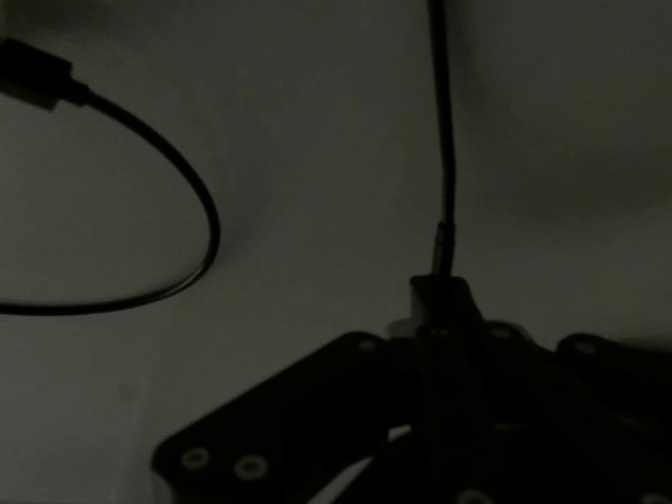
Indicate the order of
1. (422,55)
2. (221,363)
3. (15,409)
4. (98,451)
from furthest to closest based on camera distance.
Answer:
1. (98,451)
2. (15,409)
3. (221,363)
4. (422,55)

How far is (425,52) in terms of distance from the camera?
130 mm

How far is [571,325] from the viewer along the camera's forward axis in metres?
0.23

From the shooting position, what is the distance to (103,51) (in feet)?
0.44

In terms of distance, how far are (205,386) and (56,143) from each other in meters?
0.17

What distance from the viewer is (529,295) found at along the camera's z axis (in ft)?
0.69

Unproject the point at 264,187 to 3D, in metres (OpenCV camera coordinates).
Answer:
(-0.023, -0.021, 0.169)

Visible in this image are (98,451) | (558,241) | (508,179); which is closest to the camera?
(508,179)

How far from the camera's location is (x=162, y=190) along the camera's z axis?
17.2 cm

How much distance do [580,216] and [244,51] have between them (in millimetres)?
121

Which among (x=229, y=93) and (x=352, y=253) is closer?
(x=229, y=93)

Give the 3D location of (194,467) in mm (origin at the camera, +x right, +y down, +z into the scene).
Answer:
(-23, 35, 83)

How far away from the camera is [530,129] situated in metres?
0.15

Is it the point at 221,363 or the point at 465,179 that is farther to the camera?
the point at 221,363

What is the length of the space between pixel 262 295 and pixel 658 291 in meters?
0.16

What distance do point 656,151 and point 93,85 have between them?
162 millimetres

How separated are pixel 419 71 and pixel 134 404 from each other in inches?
10.57

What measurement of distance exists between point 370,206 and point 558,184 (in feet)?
0.20

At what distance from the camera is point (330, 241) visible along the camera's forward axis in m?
0.19

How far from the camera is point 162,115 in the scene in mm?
149

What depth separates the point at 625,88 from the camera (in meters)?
0.13

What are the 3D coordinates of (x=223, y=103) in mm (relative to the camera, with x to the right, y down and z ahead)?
(-31, -41, 145)

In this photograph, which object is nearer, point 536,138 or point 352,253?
point 536,138
